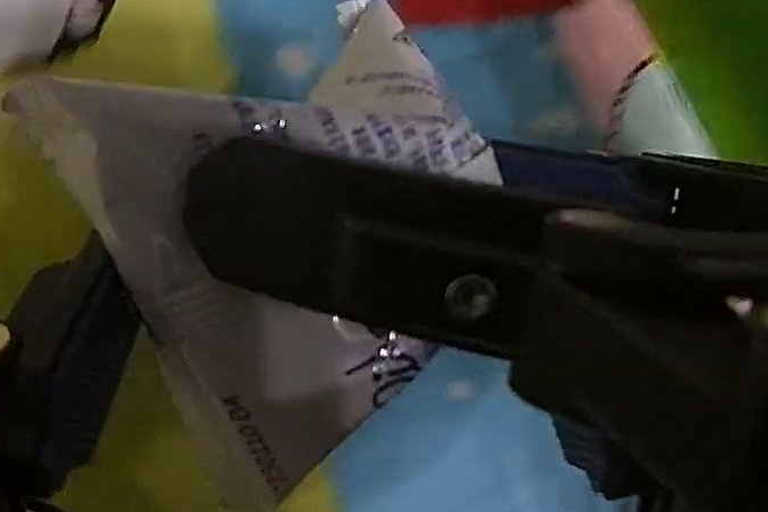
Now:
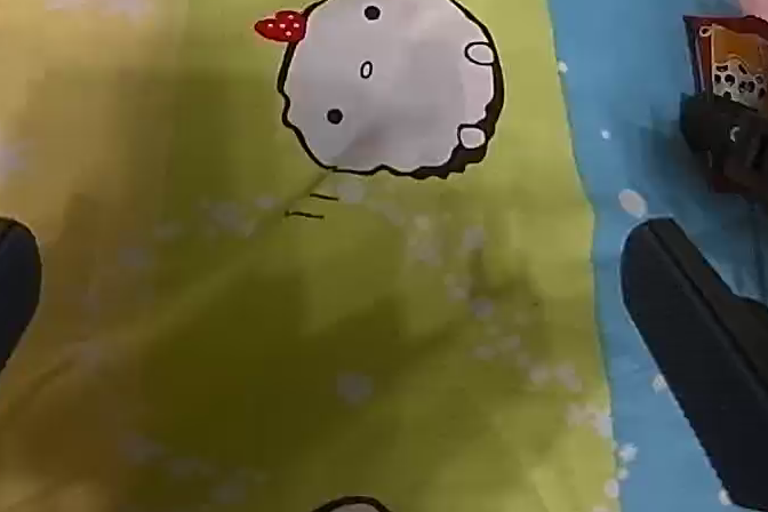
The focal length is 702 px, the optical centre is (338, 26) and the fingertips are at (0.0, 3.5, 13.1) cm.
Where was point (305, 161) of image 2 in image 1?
out of view
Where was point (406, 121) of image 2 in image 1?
[12, 14]
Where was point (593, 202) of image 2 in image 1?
[242, 61]
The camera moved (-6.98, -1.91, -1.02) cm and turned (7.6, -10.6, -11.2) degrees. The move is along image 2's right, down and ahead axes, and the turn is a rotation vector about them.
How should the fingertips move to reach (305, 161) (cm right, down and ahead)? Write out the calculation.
In image 1: out of view, so can't triangulate
Depth by eye ≈ 16.8 cm
Right of the camera = (x - centre x) × depth / focal length = (305 - 338) × 16.8 / 702 = -0.8 cm
Down from the camera = (y - centre y) × depth / focal length = (161 - 26) × 16.8 / 702 = 3.2 cm
From the fingertips = (right, down, depth) - fingertips = (-0.8, 3.2, 16.8) - (0.0, 3.5, 13.1) = (-0.8, -0.3, 3.7) cm
Between the fingers? no
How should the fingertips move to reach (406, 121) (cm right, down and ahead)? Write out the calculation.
In image 1: (12, 14)
Lens distortion: too large to triangulate
Depth by eye ≈ 18.6 cm
Right of the camera = (x - centre x) × depth / focal length = (406 - 338) × 18.6 / 702 = 1.8 cm
Down from the camera = (y - centre y) × depth / focal length = (121 - 26) × 18.6 / 702 = 2.5 cm
From the fingertips = (right, down, depth) - fingertips = (1.8, 2.5, 18.6) - (0.0, 3.5, 13.1) = (1.8, -1.0, 5.5) cm
Between the fingers? no
